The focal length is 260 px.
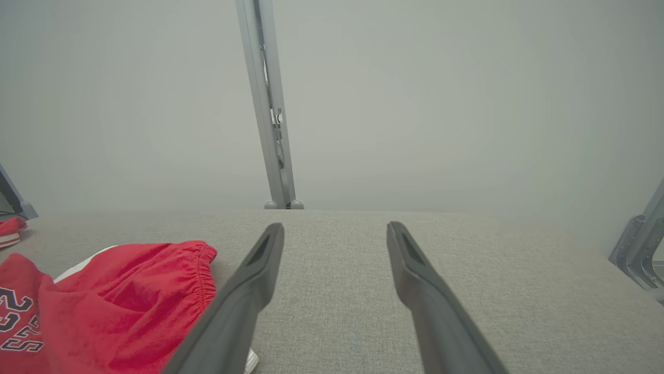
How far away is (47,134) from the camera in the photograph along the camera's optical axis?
29.60 inches

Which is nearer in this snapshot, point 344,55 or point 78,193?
point 344,55

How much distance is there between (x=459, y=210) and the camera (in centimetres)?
70.7

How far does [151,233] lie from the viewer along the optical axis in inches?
15.93

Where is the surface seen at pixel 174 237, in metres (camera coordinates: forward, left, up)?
(0.386, 0.240, -0.047)

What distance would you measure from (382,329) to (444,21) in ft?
1.960

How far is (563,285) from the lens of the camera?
28.3 cm

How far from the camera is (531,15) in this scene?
0.484m

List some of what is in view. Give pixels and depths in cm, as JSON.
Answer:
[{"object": "garment", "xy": [114, 301], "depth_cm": 22.5}]

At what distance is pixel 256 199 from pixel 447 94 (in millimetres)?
580

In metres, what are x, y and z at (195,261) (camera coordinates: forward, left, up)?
(0.240, 0.128, -0.052)

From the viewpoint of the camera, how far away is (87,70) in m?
0.648

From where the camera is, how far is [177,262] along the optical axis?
0.768 feet

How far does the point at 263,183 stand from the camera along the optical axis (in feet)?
2.451

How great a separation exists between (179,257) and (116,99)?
0.711m

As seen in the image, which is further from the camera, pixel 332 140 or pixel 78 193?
pixel 78 193

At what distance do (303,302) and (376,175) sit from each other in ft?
1.624

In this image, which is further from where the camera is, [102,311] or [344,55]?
[344,55]
